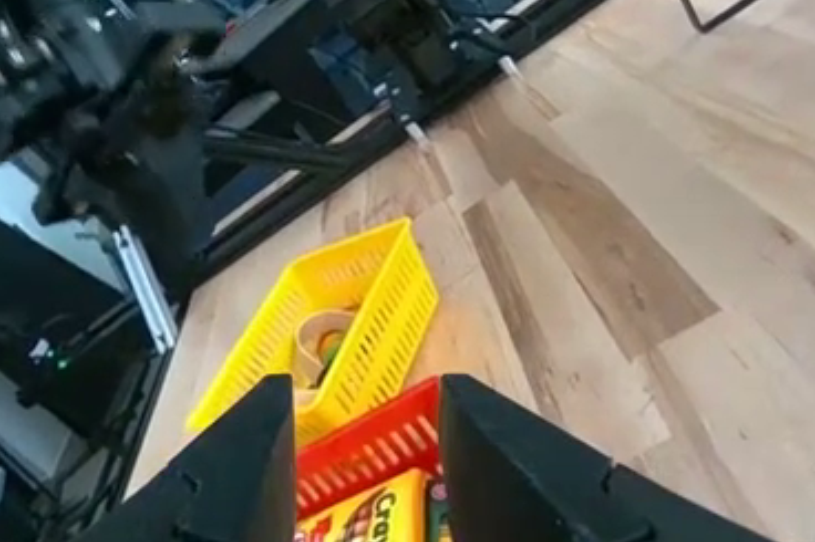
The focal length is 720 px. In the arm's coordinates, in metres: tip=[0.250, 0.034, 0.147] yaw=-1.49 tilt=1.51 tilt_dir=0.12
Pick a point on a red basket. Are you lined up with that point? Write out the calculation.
Red basket: pixel (364, 454)
Where the gripper would land if it went straight down: below the image
Offset right in the image ≈ -0.076 m
Offset up in the image ≈ 0.162 m
Image right, in the arm's axes = (cos(yaw), sin(yaw)) = (cos(-1.49), sin(-1.49)) = (0.081, -0.997)
Image up, in the arm's axes = (-sin(yaw), cos(yaw)) = (0.997, 0.081)
Move = offset right × image right + offset up × image up = -0.076 × (0.081, -0.997) + 0.162 × (0.997, 0.081) = (0.155, 0.089) m
New position = tip + move = (0.250, 0.034) + (0.155, 0.089) = (0.405, 0.123) m
Distance to move = √(0.155² + 0.089²) = 0.179 m
Lined up (within 0.02 m)? 0.179 ≥ 0.02, so no
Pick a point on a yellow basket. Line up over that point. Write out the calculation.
Yellow basket: pixel (328, 284)
Where the gripper would land if it went straight down: below the image
Offset right in the image ≈ -0.092 m
Offset up in the image ≈ 0.360 m
Image right, in the arm's axes = (cos(yaw), sin(yaw)) = (cos(-1.49), sin(-1.49)) = (0.081, -0.997)
Image up, in the arm's axes = (-sin(yaw), cos(yaw)) = (0.997, 0.081)
Move = offset right × image right + offset up × image up = -0.092 × (0.081, -0.997) + 0.360 × (0.997, 0.081) = (0.351, 0.121) m
New position = tip + move = (0.250, 0.034) + (0.351, 0.121) = (0.601, 0.155) m
Distance to move = √(0.351² + 0.121²) = 0.371 m
Lined up to begin with (within 0.02 m)? 0.371 ≥ 0.02, so no
